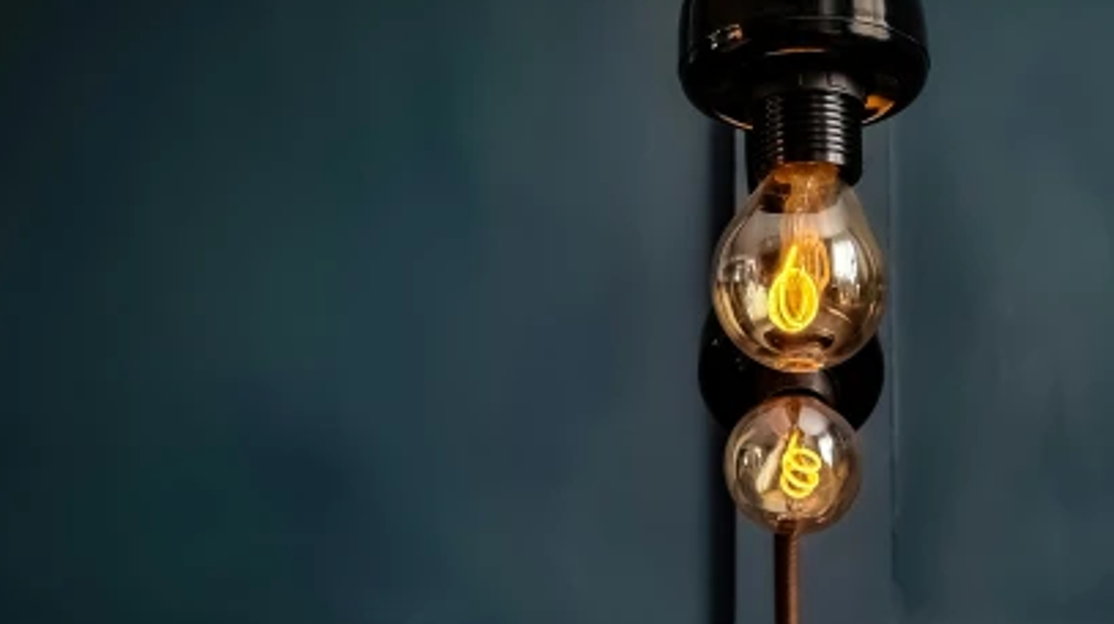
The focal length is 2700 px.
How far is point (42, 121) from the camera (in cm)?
118.1
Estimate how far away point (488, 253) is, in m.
1.180
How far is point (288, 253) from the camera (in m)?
1.180
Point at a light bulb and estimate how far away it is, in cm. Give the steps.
Position in the image: (800, 272)
Edges: (797, 370), (803, 165)
Span in the image = sqrt((803 - 797)**2 + (370 - 165)**2) = 205 px
Actual span ~ 6.9 cm
Depth = focal length * actual span / span in the image = 2700 * 6.9 / 205 = 90.9 cm
